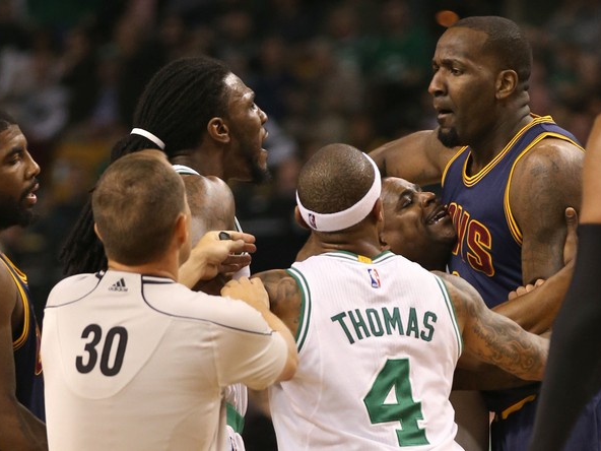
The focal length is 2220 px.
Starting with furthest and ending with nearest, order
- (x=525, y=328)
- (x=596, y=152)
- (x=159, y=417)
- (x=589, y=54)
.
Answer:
(x=589, y=54) → (x=525, y=328) → (x=159, y=417) → (x=596, y=152)

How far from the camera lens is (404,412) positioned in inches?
282

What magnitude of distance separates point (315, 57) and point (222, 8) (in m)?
2.21

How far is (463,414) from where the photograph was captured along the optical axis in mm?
9289

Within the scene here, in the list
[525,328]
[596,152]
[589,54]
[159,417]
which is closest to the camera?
[596,152]

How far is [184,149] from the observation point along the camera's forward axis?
890cm

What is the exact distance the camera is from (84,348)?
6.44 meters

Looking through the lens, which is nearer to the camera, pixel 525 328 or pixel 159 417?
pixel 159 417

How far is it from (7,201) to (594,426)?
2.53m

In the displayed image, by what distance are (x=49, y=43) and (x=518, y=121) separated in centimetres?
1498

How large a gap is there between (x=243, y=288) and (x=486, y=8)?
14.6 metres

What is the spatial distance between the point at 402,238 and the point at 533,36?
10.9 m

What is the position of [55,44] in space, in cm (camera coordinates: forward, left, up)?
(2480, 274, 202)

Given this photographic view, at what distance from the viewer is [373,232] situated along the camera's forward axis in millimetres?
7566

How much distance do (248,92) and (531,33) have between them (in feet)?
36.2

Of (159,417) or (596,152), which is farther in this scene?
(159,417)

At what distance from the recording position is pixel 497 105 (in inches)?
383

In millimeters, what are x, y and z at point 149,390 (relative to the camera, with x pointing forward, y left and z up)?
(6344, 431, -471)

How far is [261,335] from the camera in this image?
6.49 meters

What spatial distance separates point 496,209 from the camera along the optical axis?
9.41 metres

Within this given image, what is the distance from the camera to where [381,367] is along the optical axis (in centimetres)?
715

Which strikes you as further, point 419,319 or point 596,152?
point 419,319

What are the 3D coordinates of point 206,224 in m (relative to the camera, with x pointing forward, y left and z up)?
(7.97, 0.34, 0.00)
